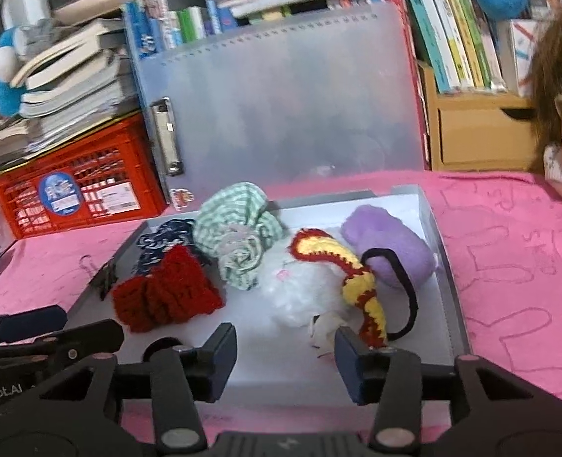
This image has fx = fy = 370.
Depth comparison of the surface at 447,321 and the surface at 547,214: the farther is the surface at 547,214.
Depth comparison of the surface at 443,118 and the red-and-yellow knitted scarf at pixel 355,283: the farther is the surface at 443,118.
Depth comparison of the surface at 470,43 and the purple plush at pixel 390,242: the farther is the surface at 470,43.
